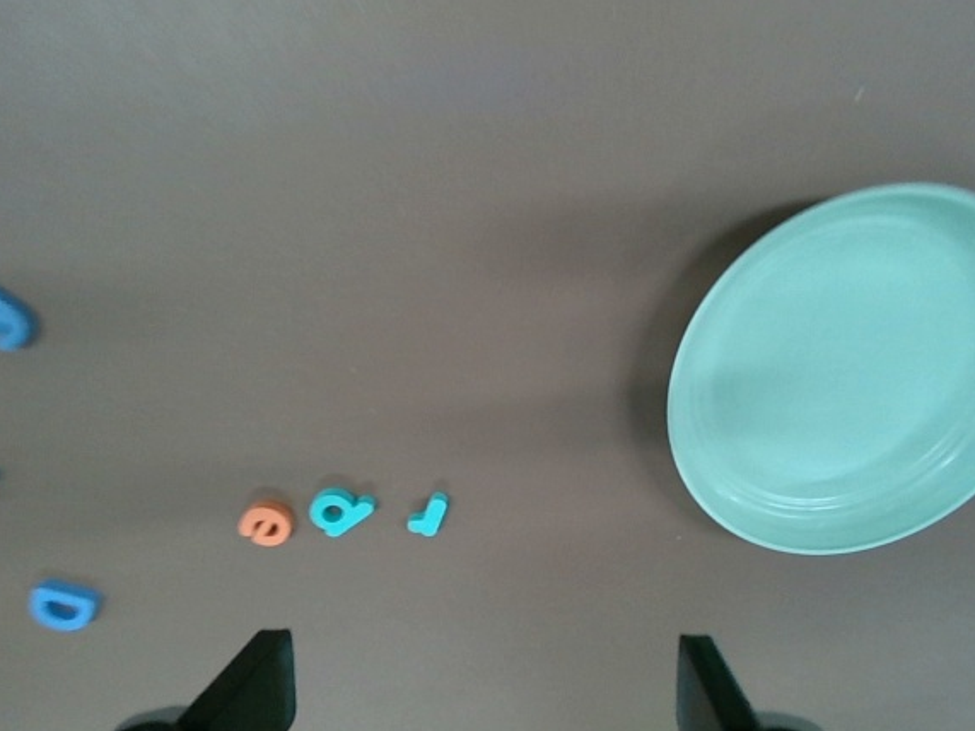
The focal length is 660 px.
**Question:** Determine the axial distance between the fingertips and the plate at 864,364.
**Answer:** 0.189 meters

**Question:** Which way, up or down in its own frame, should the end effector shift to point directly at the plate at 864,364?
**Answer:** up

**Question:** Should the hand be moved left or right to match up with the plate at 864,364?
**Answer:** right

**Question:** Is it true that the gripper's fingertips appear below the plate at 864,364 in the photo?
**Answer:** yes

